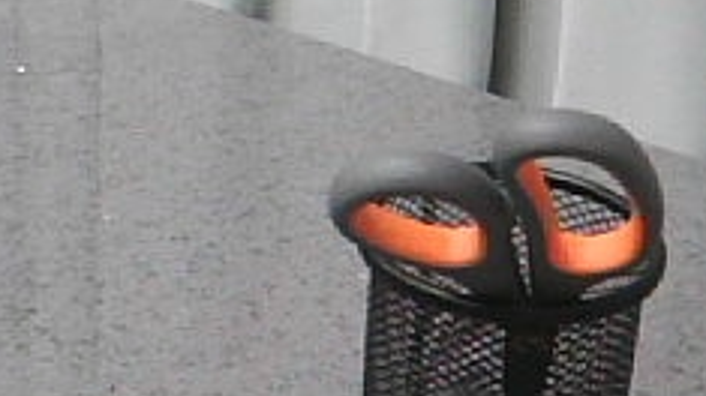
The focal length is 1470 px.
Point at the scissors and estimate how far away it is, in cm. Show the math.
Location: (512, 226)
Opposite edges: (377, 257), (657, 176)
Apparent size = √((657 − 377)² + (257 − 176)²) = 291 px
Actual size ≈ 7.2 cm
Distance from the camera = focal length × actual size ÷ apparent size = 1470 × 7.2 ÷ 291 = 36.4 cm
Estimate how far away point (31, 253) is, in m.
0.57
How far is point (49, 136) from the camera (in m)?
0.67
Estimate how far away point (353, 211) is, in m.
0.36
